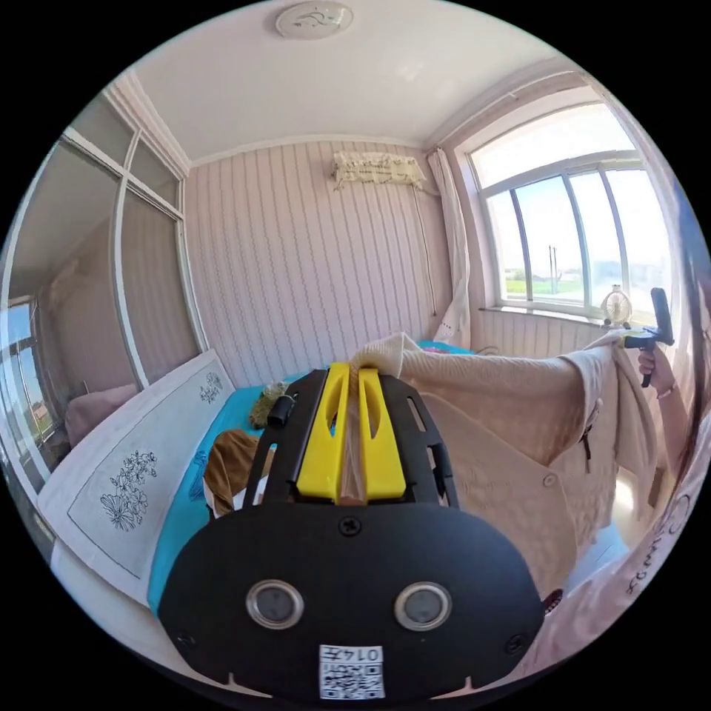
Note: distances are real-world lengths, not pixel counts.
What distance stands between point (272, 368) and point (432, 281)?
6.822ft

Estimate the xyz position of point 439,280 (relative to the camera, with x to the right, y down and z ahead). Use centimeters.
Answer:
(98.1, -99.9, 229.0)

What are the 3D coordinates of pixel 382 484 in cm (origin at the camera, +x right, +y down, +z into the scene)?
(0.8, 4.0, 6.2)

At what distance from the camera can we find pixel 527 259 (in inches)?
62.29

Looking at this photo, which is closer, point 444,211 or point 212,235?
point 212,235

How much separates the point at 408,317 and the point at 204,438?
230.3 centimetres

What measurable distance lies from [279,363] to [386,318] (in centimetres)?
127.0

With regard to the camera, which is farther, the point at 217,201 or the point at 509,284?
the point at 509,284

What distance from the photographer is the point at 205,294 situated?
1714 mm

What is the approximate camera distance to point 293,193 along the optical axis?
162.3 centimetres

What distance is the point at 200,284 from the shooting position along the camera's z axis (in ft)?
5.466

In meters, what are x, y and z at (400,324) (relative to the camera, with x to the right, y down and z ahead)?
(0.488, -0.455, 2.359)

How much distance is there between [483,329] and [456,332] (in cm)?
34.1

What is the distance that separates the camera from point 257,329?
198.8cm

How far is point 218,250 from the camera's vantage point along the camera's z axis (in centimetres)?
162.6

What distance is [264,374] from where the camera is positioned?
2.137 metres

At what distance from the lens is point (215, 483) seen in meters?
0.490

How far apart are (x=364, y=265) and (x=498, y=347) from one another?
175.2cm

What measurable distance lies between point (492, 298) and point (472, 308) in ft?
0.912

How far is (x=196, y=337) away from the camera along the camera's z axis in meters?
1.678

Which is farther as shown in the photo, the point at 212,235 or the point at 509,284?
the point at 509,284
